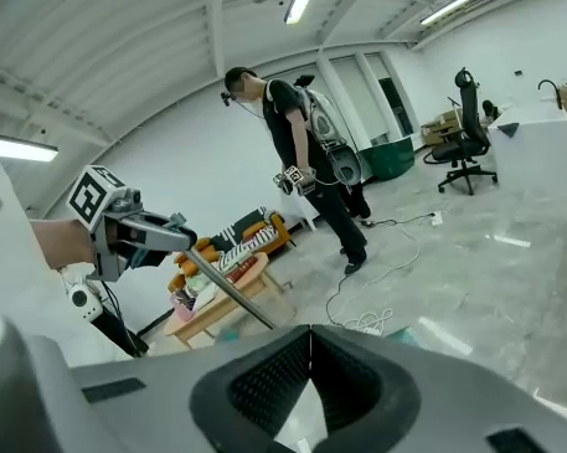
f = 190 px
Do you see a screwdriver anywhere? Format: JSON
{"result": false}
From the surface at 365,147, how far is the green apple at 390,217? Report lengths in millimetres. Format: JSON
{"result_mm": null}
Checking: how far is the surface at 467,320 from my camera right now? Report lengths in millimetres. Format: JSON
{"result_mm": 546}
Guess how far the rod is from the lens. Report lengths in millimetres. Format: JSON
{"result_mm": 291}
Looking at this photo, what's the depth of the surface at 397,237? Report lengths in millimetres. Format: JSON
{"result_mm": 1414}
